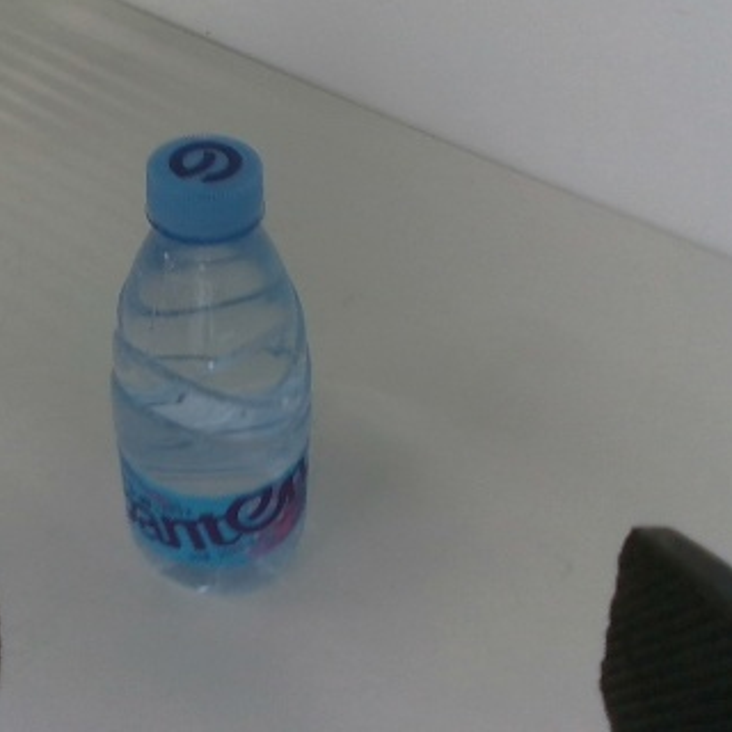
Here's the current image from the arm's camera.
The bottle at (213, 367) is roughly 0.057 m across.
